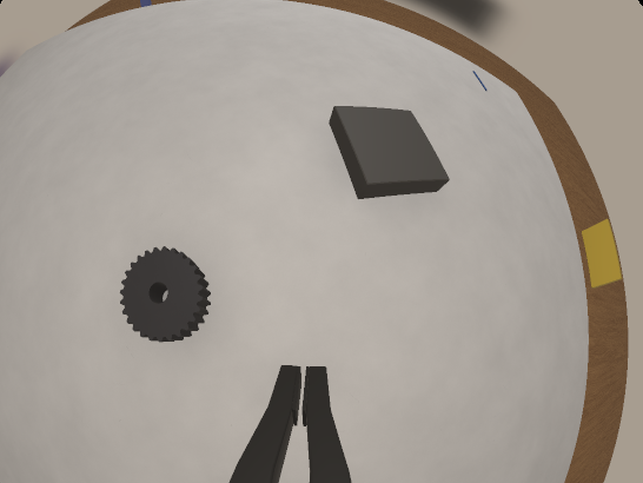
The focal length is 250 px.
**Question:** Depth-wise, which is further back, the box at (385, 152) or the gear at (152, 290)? Tell me briefly.
**Answer:** Looks like the box.

**Question:** What is the depth value of the spot at pixel (443, 238)? Roughly is fine. Tell me briefly.
**Answer:** I'd say 21 centimetres.

**Question:** Distance of the spot at pixel (531, 401) from the lens? Roughly is fine. Tell me briefly.
**Answer:** 17 centimetres from the camera.

